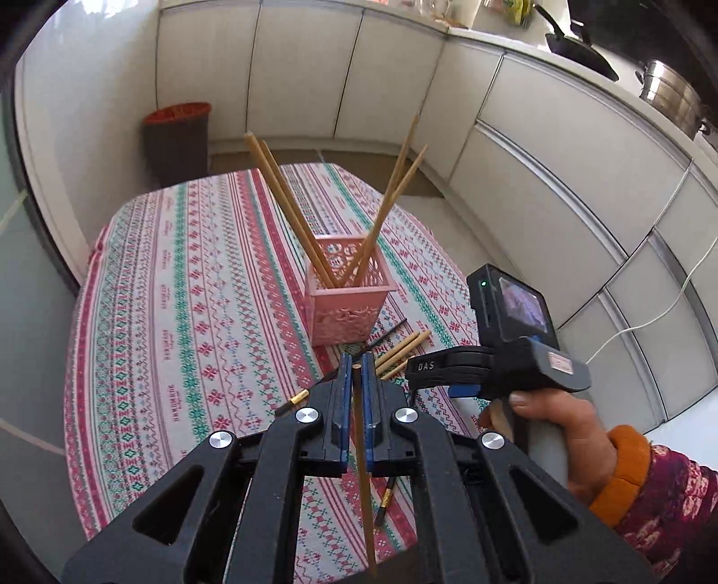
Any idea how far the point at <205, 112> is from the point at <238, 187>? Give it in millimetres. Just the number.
551
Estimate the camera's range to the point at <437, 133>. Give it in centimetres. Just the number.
106.9
